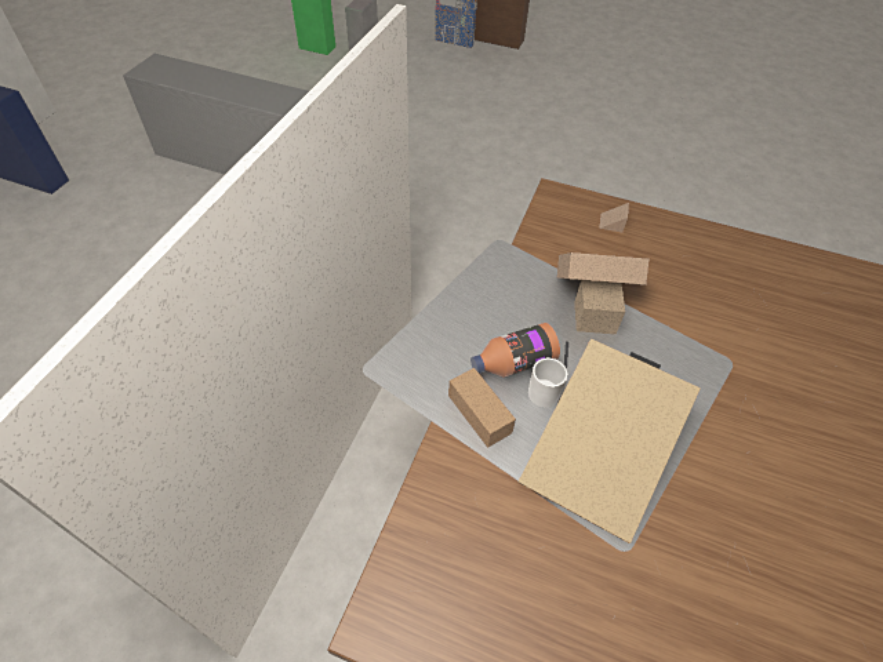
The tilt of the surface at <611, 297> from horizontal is 0°.
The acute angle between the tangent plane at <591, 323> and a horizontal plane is 90°.
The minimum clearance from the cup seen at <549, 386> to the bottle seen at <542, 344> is 13mm.
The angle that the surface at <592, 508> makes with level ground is 21°.
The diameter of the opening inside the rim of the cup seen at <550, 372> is 50mm.
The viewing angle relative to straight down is 38°.
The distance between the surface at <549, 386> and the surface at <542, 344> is 85mm.
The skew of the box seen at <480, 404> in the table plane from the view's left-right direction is 57°.
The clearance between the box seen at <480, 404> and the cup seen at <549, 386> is 63mm.
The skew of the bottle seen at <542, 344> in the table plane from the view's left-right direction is 22°.
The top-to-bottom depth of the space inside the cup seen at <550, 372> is 58mm.
